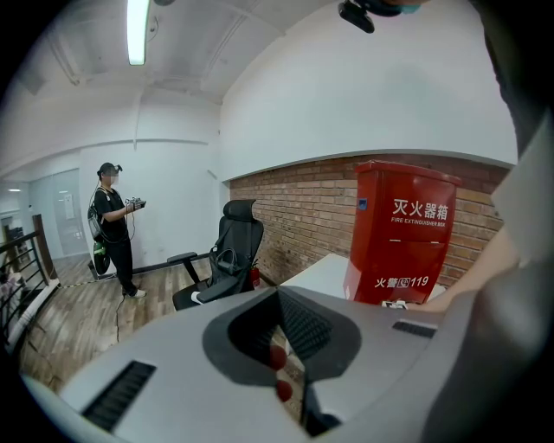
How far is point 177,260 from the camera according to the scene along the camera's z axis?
0.85m

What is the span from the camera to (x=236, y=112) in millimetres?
1581

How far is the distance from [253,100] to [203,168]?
4.722 feet

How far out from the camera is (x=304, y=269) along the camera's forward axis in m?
1.21

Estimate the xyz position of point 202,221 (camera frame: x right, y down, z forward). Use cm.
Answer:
(-135.7, 0.6, 222.7)

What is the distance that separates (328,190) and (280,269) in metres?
1.03

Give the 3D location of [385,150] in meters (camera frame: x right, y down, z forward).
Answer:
(0.567, -0.370, 0.505)

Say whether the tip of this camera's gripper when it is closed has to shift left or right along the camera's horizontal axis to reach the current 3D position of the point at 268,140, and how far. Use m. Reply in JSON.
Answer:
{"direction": "left", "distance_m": 0.075}

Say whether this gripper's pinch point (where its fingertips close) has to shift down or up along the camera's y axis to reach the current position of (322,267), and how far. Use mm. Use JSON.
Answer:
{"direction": "down", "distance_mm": 231}

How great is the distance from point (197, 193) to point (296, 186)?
1.85m

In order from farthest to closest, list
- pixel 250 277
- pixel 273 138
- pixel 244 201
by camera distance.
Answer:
pixel 273 138, pixel 244 201, pixel 250 277

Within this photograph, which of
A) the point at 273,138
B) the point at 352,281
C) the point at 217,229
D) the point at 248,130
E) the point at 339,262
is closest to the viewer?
the point at 352,281

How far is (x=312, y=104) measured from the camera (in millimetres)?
738

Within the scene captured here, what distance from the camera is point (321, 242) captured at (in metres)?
1.03

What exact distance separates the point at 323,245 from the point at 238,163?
1487 millimetres

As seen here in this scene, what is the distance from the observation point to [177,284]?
151.7 centimetres

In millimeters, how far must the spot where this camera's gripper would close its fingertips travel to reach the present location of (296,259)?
1219

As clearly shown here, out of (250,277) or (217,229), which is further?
(217,229)

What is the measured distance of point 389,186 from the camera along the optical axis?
0.943 feet

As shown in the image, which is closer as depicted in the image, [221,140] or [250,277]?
[250,277]

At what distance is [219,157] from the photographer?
7.399 ft

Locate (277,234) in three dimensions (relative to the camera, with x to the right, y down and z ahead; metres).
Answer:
(0.019, 0.139, 1.446)

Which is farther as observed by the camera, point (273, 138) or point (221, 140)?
point (221, 140)

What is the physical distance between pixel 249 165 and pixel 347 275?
1.45m

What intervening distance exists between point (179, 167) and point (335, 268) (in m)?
2.58

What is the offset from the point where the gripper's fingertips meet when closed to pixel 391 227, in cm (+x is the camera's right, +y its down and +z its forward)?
(32.7, -3.5, 19.5)

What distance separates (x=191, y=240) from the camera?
7.012 ft
